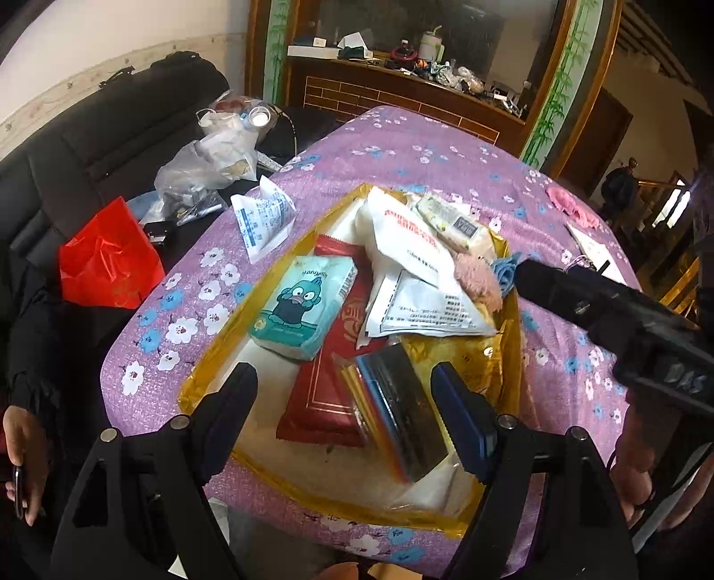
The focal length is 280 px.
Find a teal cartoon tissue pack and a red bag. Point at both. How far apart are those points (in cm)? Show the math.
Teal cartoon tissue pack: pixel (293, 323), depth ≈ 17.0 cm
Red bag: pixel (110, 264), depth ≈ 55.5 cm
Offset in the image plane ≈ 62.0 cm
Depth offset = 55.5 − 17.0 = 38.5 cm
Straight-line distance = √(offset in the image plane² + depth offset²) = √(62.0² + 38.5²) = 73.0 cm
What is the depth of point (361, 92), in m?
1.022
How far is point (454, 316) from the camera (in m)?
0.170
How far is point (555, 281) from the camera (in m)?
0.084
